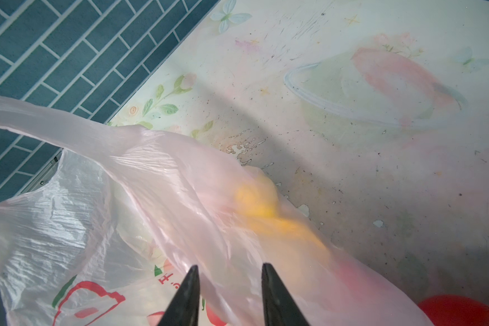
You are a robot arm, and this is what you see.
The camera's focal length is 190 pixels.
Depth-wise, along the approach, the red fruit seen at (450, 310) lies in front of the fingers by 0.058 m.
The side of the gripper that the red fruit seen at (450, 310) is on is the right.
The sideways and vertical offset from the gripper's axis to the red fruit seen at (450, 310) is 0.257 m to the right and 0.147 m down.
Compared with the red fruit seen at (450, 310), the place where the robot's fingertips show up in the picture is higher.
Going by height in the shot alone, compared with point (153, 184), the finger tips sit lower.
